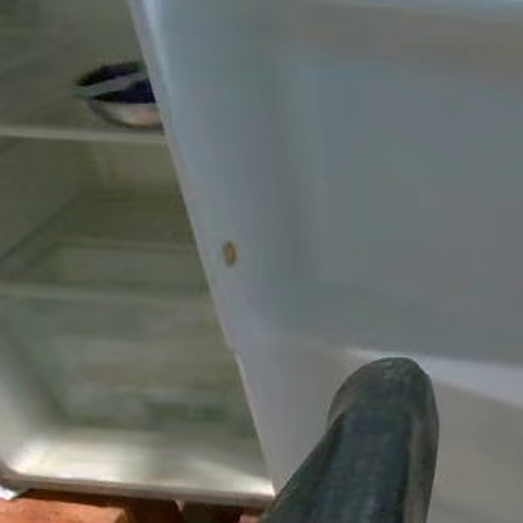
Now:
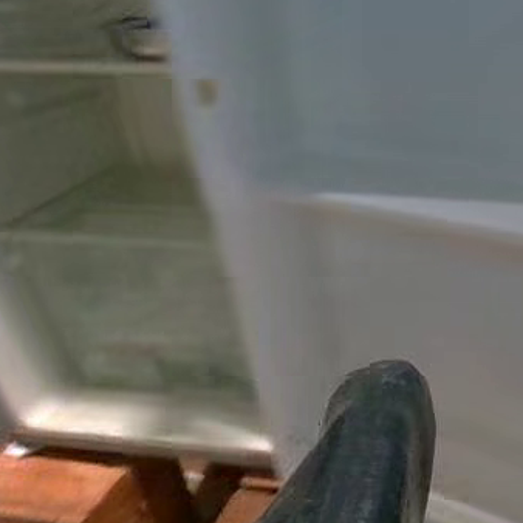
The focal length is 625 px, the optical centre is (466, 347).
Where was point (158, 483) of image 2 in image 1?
[152, 517]
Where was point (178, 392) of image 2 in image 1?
[168, 429]
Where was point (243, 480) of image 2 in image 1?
[241, 518]
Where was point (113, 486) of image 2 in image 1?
out of view
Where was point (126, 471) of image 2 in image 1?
[120, 511]
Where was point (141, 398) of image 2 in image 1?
[130, 438]
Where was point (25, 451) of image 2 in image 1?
[13, 493]
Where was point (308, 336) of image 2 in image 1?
hidden
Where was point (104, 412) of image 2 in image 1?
[94, 453]
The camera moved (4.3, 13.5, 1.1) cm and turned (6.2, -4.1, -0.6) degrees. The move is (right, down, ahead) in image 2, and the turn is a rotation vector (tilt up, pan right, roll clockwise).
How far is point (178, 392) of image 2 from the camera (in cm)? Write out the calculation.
In image 1: (168, 429)
Lens distortion: small
Without the rotation = (168, 429) rotated by (-6.2, 4.1, 0.6) degrees = (215, 493)
Disparity in y = 493 − 392 = 101 px
Pixels from centre = 493 − 347 = 146 px
Depth = (focal length × move down − pixels from centre × move ahead) ÷ disparity = (625 × 13.5 − 146 × 1.1) ÷ 101 = (8437.5 − 160.6) ÷ 101 = 8276.9 ÷ 101 = 81.9 cm
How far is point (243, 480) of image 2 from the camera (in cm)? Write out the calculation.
In image 1: (241, 518)
Lens distortion: small
Without the rotation = (241, 518) rotated by (-6.2, 4.1, 0.6) degrees = (281, 586)
Disparity in y = 586 − 480 = 106 px
Pixels from centre = 586 − 347 = 239 px
Depth = (focal length × move down − pixels from centre × move ahead) ÷ disparity = (625 × 13.5 − 239 × 1.1) ÷ 106 = (8437.5 − 262.9) ÷ 106 = 8174.6 ÷ 106 = 77.1 cm
